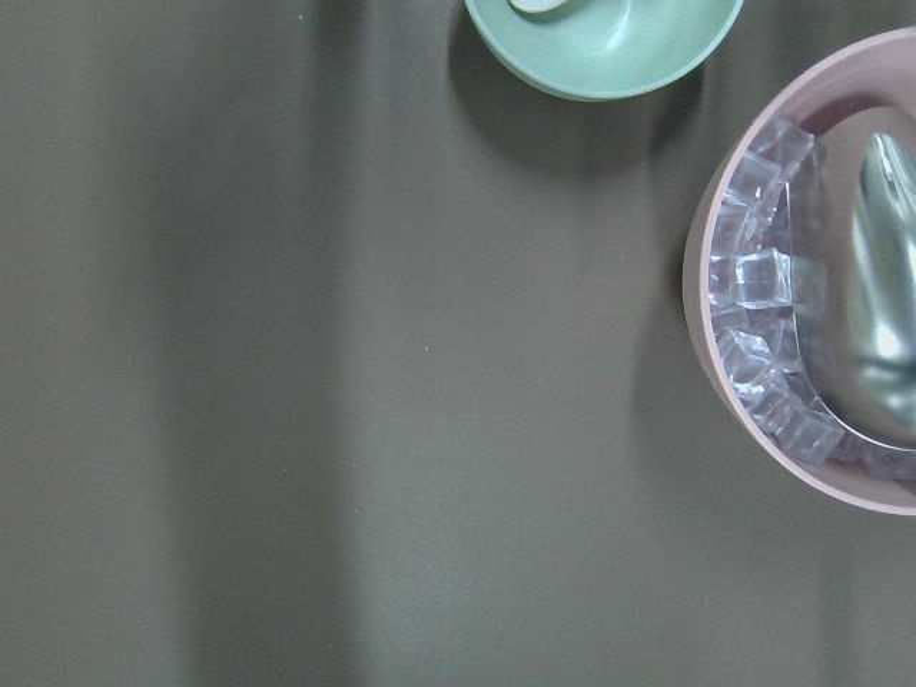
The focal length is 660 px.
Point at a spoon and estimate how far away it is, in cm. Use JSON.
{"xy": [853, 218], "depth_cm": 28.6}
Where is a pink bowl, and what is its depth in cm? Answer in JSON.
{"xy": [873, 72], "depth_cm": 28.0}
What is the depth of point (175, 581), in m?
0.35
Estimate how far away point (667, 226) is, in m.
0.35
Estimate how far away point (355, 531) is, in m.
0.36
